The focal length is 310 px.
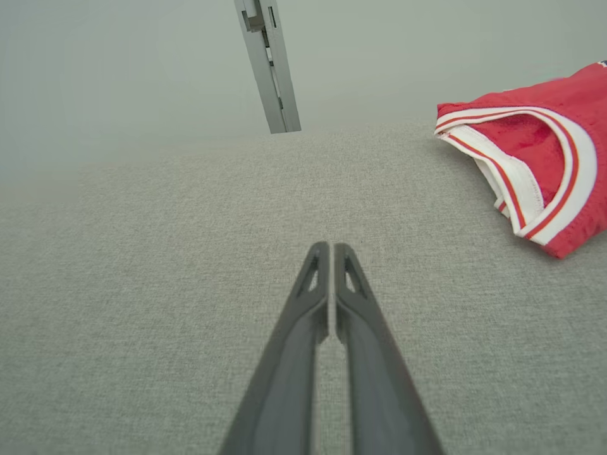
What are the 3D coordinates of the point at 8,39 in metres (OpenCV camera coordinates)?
(-0.640, -0.409, 0.669)

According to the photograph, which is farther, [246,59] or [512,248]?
[246,59]

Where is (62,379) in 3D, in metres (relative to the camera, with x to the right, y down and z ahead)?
(-0.149, 0.095, 0.196)

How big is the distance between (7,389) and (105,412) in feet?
0.27

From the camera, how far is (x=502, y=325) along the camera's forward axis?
161 millimetres

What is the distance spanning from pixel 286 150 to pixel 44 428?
312mm

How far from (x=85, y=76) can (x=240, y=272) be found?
75.6cm

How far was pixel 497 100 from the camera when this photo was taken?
0.27 m

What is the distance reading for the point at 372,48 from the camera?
616mm

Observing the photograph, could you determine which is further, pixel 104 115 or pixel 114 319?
pixel 104 115

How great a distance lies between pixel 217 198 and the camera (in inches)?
12.10

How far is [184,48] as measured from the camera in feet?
2.15

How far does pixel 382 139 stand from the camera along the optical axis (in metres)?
0.35

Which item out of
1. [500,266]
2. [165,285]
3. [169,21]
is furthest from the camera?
[169,21]

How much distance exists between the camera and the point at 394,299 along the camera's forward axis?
0.19 metres

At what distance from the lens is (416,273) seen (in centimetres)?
19.6

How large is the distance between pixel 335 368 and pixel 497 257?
0.12 meters

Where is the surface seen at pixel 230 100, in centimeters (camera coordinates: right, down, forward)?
(-16.5, -28.7, 71.5)

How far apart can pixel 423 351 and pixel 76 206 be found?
391mm

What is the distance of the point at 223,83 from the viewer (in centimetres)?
69.4

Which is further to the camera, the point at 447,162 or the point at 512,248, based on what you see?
the point at 447,162

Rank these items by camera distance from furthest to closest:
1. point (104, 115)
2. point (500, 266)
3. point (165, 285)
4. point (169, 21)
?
point (104, 115), point (169, 21), point (165, 285), point (500, 266)

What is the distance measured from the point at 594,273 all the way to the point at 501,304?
6.2cm
